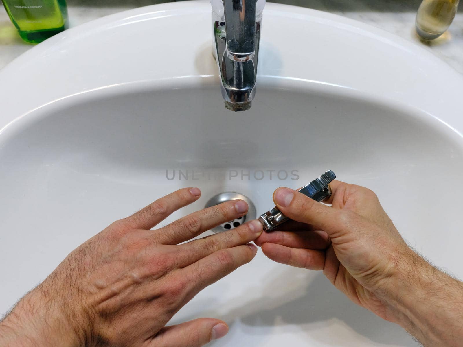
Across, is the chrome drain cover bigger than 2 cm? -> Yes.
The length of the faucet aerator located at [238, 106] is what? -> 2.3 cm.
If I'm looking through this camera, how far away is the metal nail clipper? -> 45.1 cm.
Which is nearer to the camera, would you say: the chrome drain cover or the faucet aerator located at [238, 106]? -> The faucet aerator.
